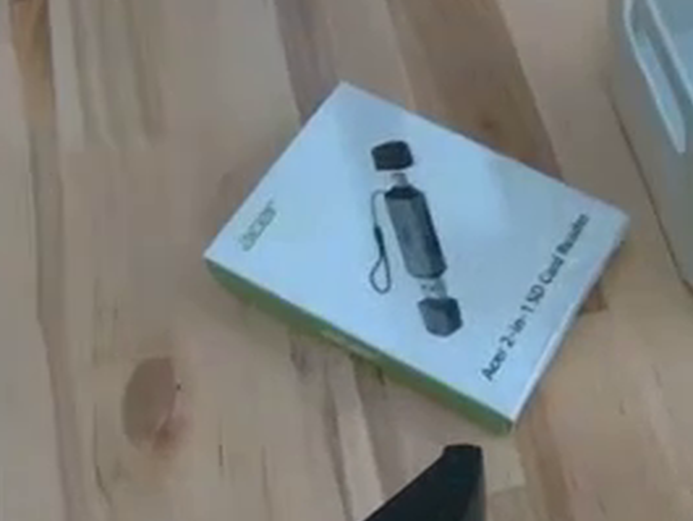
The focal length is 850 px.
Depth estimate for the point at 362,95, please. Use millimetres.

311

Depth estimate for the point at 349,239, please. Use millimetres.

283

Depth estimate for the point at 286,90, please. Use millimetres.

338

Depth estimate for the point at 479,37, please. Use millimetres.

338

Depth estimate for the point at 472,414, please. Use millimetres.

259

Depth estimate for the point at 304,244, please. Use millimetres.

286

